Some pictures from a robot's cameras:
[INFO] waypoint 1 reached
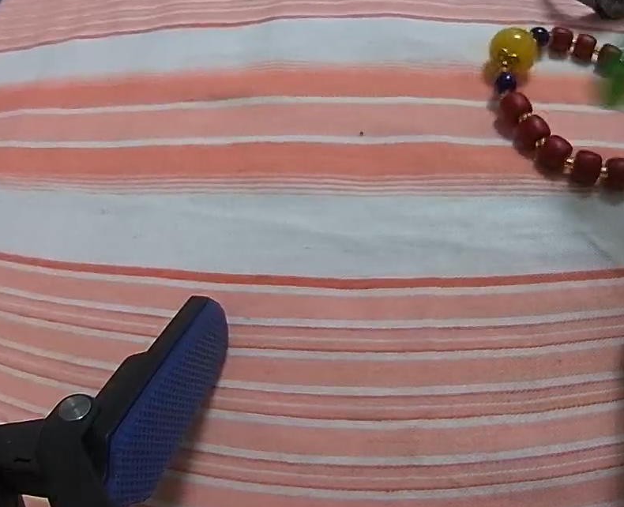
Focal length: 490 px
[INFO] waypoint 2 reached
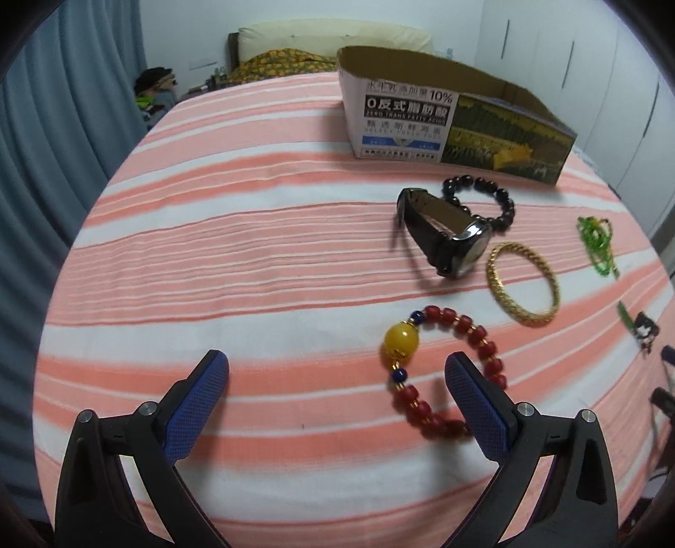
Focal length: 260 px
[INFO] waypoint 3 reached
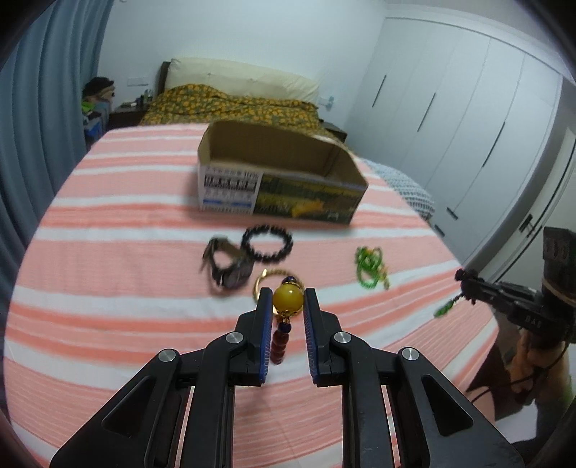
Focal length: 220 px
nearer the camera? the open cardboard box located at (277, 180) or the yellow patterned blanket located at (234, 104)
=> open cardboard box
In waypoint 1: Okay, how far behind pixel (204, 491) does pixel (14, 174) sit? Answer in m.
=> 0.056
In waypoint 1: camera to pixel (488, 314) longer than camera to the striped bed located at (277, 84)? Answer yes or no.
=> no
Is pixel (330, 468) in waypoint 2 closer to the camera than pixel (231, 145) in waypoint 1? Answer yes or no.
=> yes
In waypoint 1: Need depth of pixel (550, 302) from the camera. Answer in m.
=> 0.113
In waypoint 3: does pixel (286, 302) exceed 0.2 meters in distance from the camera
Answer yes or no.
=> no
